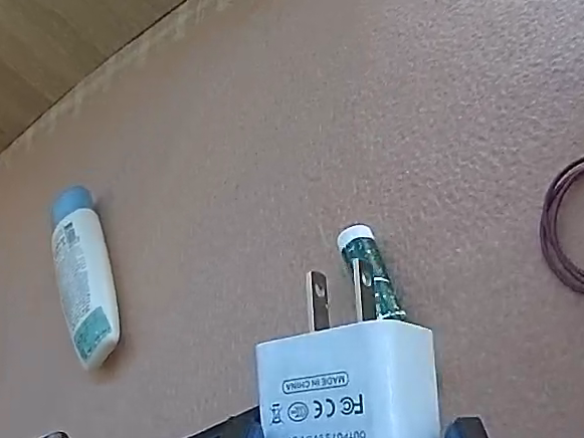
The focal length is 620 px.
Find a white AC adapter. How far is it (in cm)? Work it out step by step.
Location: (345, 396)
Edges: (261, 418), (437, 403)
Apparent span = √((437 − 261)² + (418 − 403)²) = 177 px
Physical span ≈ 3.5 cm
Depth = focal length × physical span / apparent span = 620 × 3.5 / 177 = 12.3 cm
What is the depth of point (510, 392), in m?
0.214
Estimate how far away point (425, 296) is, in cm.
24.7
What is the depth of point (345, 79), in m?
0.319
